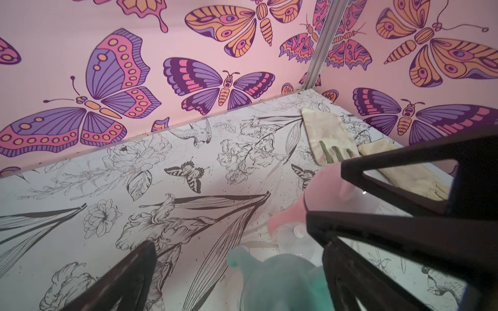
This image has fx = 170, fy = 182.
Measured along the approach axis, the fingertips are short of the pink bottle near (329, 195) by 0.07 m.
The left/right gap between the gripper fingers and the pink bottle near (329, 195) measures 0.09 m to the right.
